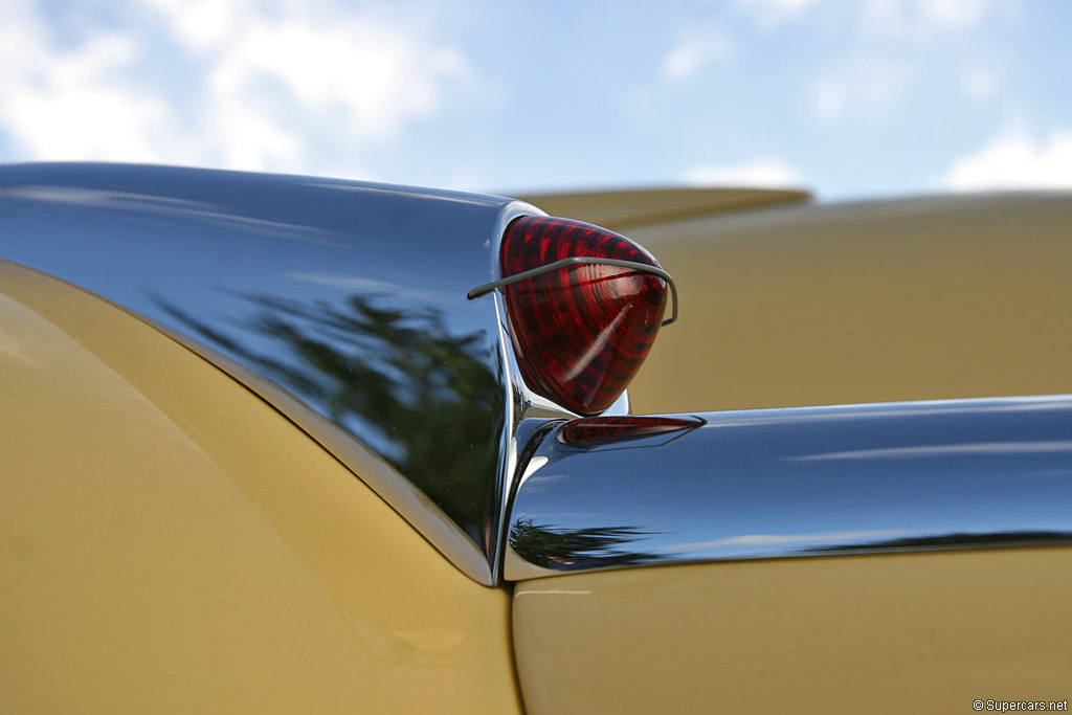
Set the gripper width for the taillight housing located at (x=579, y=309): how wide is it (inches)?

3.9

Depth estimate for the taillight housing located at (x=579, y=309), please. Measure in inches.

29.2

